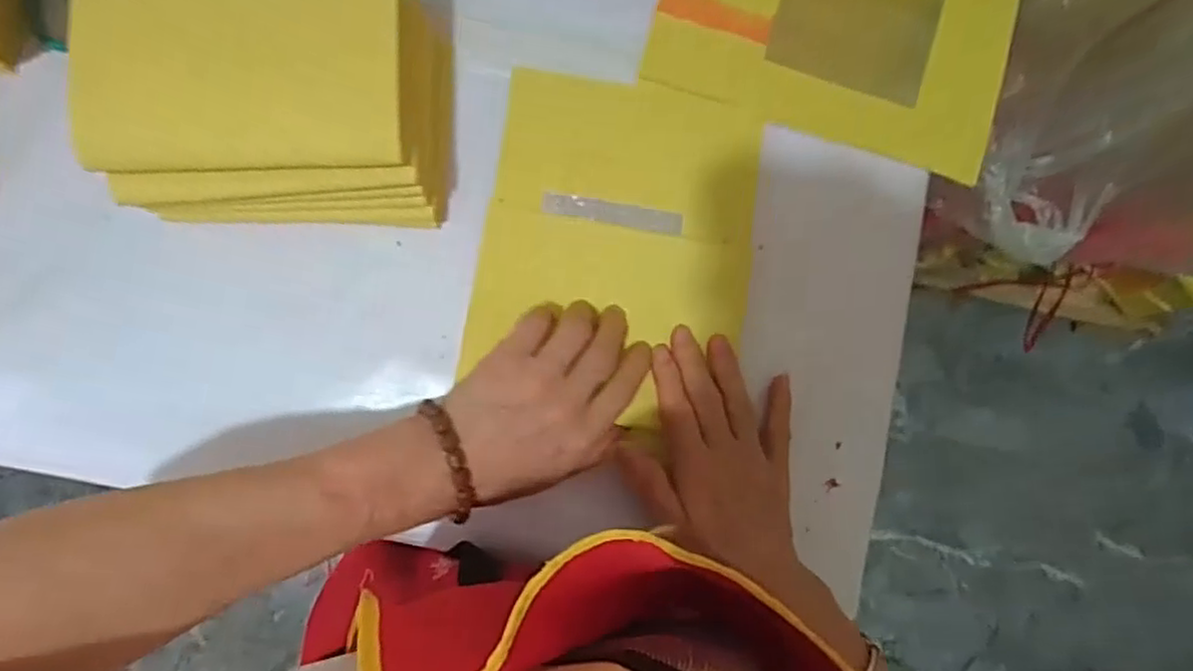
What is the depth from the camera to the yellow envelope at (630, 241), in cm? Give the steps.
Edge pixels: (458, 376), (761, 125)
Actual span parallel to the image plane ≈ 23.6 cm
Span in the image = √((761 − 458)² + (376 − 125)²) = 393 px
Focal length ≈ 680 px
Depth = focal length × actual span / span in the image = 680 × 23.6 / 393 = 40.8 cm
